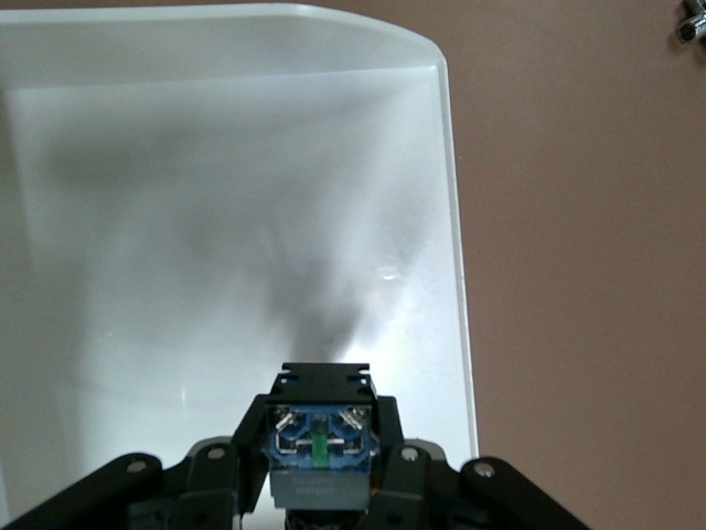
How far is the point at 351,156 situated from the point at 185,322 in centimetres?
13.1

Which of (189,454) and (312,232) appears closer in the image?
(189,454)

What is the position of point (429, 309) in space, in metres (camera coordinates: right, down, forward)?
(0.042, 0.025, 0.245)

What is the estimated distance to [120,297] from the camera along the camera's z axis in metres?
0.233

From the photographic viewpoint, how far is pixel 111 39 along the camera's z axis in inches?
8.11

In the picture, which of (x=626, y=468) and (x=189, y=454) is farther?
(x=626, y=468)

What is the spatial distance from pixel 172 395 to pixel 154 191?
11.3cm

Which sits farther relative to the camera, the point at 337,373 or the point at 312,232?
the point at 312,232

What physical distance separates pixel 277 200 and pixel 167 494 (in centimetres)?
16.1

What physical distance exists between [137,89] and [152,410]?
0.176 m

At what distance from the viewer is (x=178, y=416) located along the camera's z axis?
23.7 cm

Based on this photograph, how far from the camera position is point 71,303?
23.0 centimetres

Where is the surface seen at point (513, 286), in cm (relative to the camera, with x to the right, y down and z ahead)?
(11.0, 1.4, 29.6)

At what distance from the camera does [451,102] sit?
27.3 centimetres

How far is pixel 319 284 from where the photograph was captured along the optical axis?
241mm

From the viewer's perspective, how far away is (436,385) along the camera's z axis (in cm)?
24.8

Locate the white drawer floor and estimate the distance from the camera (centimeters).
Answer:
(221, 221), 23.6 centimeters

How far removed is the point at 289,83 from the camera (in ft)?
0.772
